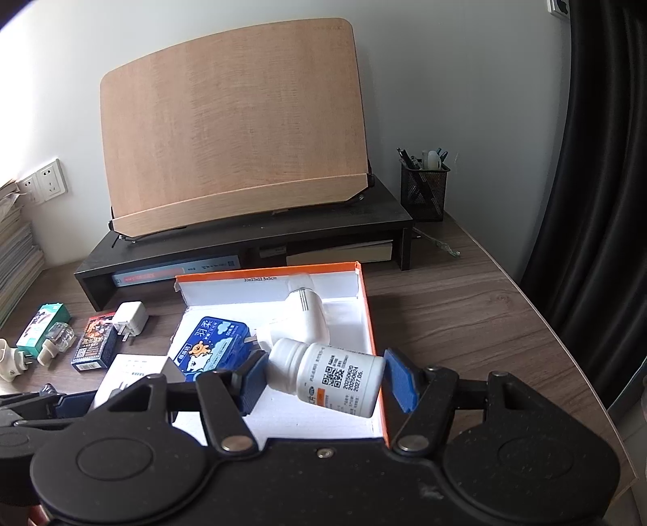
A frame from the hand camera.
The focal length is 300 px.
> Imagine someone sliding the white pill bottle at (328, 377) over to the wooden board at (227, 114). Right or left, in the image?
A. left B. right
A
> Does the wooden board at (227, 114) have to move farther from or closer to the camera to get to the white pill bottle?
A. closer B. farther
A
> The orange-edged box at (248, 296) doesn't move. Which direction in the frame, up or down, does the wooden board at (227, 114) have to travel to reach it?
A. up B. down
B
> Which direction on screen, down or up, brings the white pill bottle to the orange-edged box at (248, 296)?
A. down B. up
B
